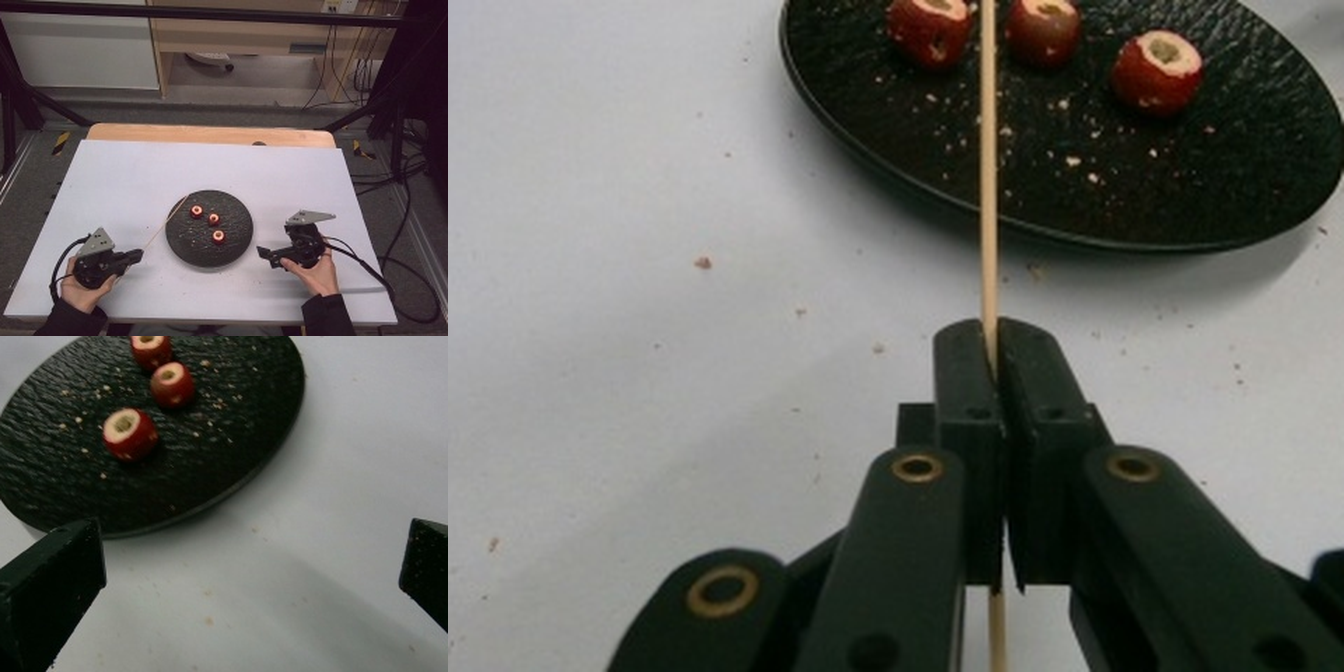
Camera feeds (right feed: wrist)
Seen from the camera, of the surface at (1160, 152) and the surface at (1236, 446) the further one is the surface at (1160, 152).
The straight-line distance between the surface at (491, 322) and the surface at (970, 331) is 13 centimeters.
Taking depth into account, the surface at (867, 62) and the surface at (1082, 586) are 19 centimeters apart.
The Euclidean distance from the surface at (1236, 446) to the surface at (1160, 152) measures 11 centimeters.
